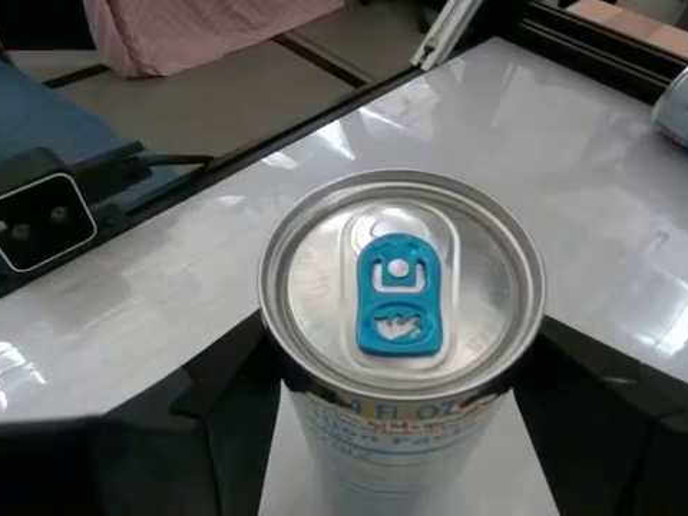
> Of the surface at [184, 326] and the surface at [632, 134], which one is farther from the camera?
The surface at [632, 134]
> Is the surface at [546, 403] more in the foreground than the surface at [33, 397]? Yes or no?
Yes
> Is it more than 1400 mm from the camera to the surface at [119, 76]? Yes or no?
Yes
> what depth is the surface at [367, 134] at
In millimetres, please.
348 mm
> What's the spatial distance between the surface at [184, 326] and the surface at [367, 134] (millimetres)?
197 mm
